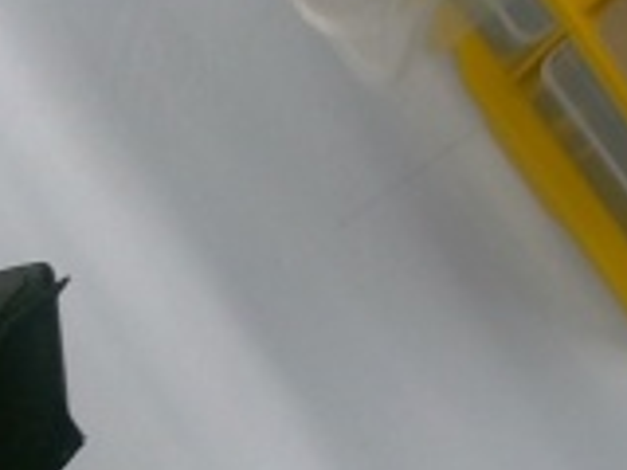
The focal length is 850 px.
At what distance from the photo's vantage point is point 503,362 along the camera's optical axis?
15.23 inches

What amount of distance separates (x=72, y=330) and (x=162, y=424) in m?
0.059

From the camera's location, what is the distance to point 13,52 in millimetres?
389

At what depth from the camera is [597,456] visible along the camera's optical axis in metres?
0.385

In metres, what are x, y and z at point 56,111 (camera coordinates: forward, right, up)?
(0.388, -0.116, 0.055)

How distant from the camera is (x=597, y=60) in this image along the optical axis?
27.3 cm

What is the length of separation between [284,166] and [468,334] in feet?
0.373

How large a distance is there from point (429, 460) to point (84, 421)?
0.157 meters

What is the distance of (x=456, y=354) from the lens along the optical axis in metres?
0.387

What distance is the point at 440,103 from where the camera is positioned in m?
0.394

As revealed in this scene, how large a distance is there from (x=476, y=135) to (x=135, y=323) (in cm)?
17.7

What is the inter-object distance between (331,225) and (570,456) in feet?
0.500

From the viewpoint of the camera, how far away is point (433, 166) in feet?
1.286

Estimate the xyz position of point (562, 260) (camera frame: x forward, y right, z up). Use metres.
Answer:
(0.390, 0.114, -0.012)

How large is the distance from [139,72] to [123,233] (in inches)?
2.88

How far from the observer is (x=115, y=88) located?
390 mm

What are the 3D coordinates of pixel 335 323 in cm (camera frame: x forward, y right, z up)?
(38.7, 1.0, -4.0)

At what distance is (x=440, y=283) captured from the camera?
38.9 cm
